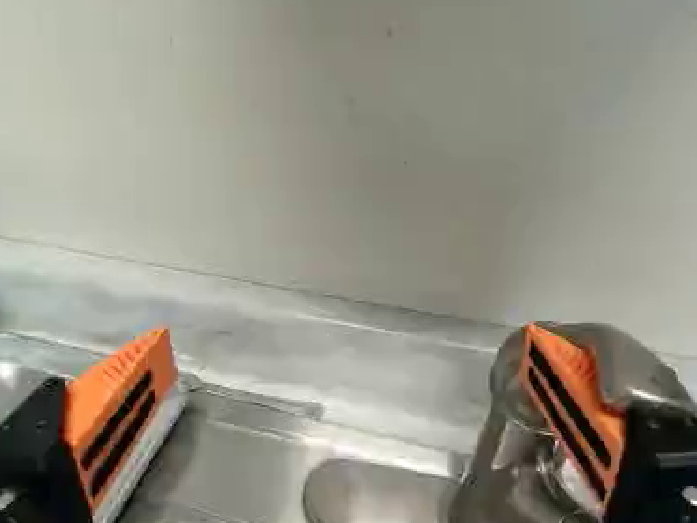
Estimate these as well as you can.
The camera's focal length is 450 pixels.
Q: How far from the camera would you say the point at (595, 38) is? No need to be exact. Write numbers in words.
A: Eight inches
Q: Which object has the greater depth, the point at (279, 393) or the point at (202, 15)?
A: The point at (279, 393)
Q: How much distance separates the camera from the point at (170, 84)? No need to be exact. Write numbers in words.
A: Eleven inches
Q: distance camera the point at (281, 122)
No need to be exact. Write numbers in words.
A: Eleven inches
